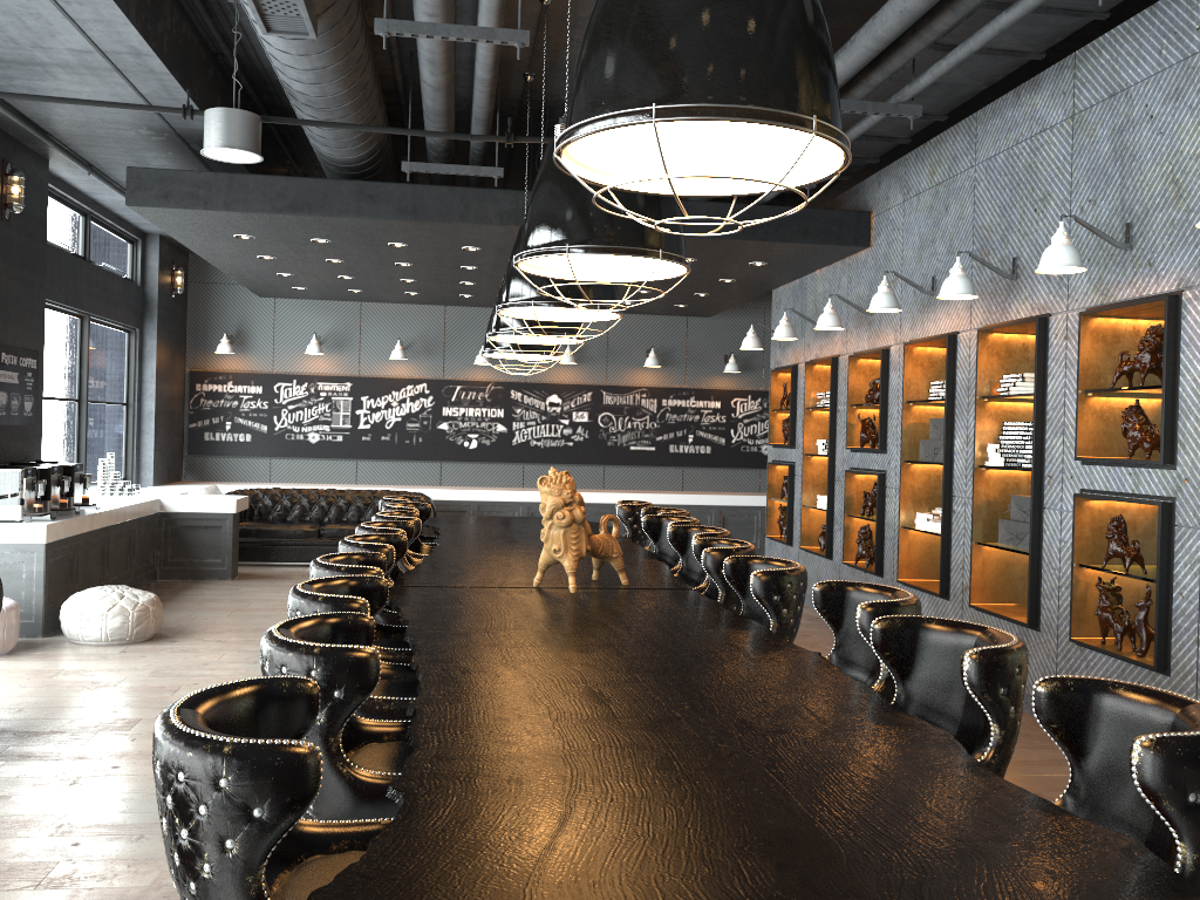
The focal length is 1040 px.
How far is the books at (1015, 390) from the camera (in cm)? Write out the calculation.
Opposite edges: (997, 391), (1034, 389)
Physical span ≈ 23.3 cm
Span in pixels = √((1034 − 997)² + (391 − 389)²) = 37 px
Distance from the camera = focal length × physical span ÷ span in pixels = 1040 × 23.3 ÷ 37 = 654.9 cm
